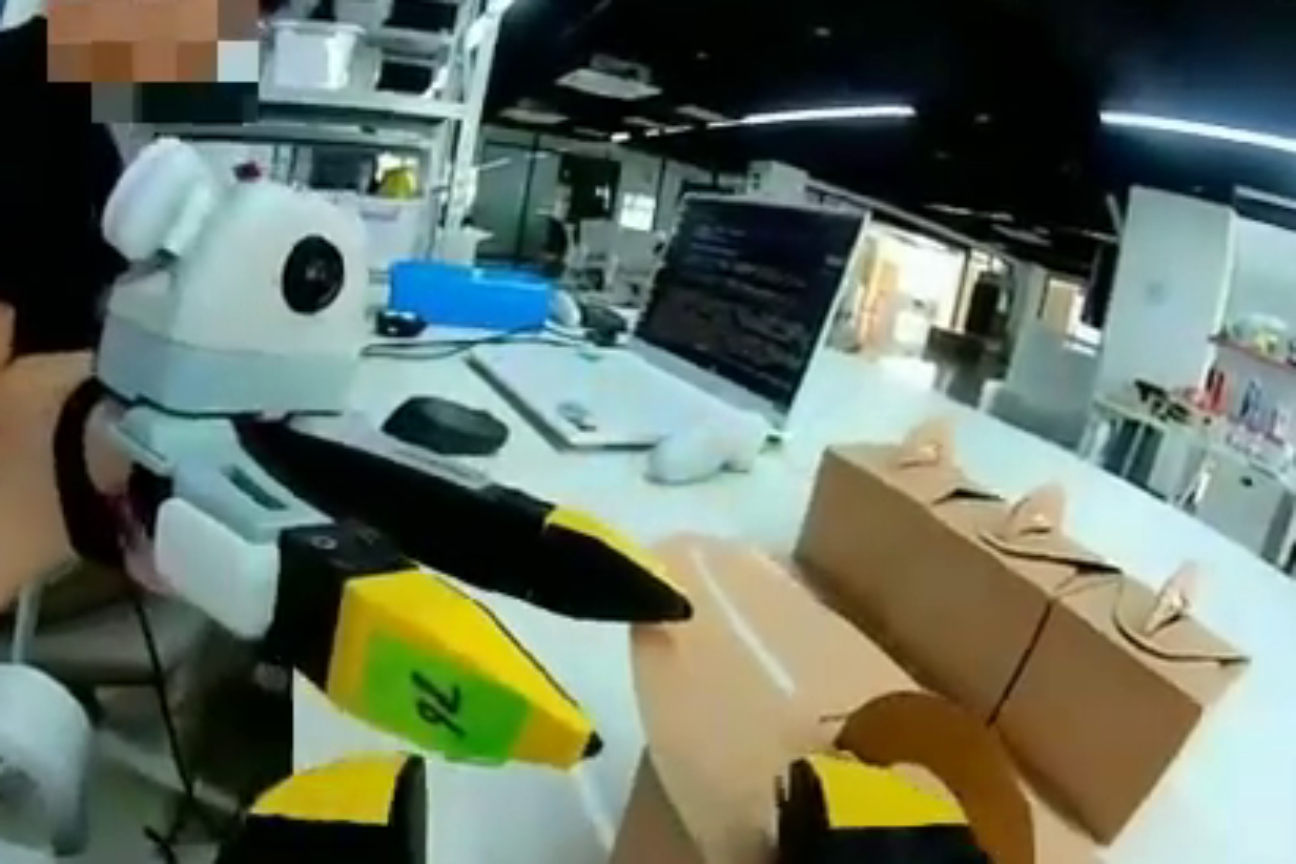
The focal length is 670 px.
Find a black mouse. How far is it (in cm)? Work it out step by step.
Position in the image: (439, 424)
Endpoints: (391, 410), (503, 444)
Span in pixels = √((503 - 391)² + (444 - 410)²) = 117 px
Actual span ≈ 9.4 cm
Distance from the camera = focal length · actual span / span in pixels = 670 · 9.4 / 117 = 53.8 cm
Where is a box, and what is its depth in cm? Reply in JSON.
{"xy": [1117, 682], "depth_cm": 21.0}
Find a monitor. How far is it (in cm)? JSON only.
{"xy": [745, 288], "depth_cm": 75.9}
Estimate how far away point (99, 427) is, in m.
0.15
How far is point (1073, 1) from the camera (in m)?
2.07
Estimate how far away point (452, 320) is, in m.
1.04
